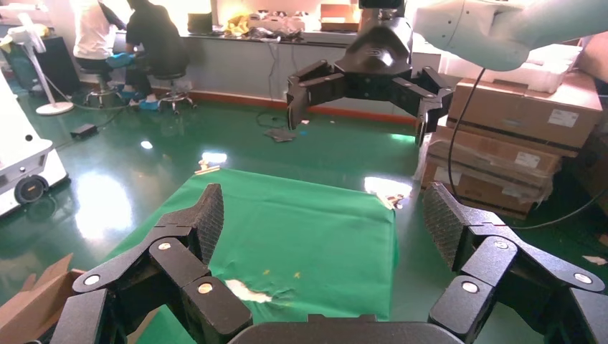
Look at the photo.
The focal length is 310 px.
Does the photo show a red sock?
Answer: No
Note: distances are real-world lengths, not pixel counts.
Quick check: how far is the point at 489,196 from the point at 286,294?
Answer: The estimated distance from the point at 286,294 to the point at 489,196 is 1568mm.
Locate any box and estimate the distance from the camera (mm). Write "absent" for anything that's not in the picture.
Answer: 32,300, 521mm
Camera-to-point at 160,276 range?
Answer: The camera sees the point at 160,276 at a depth of 99mm.
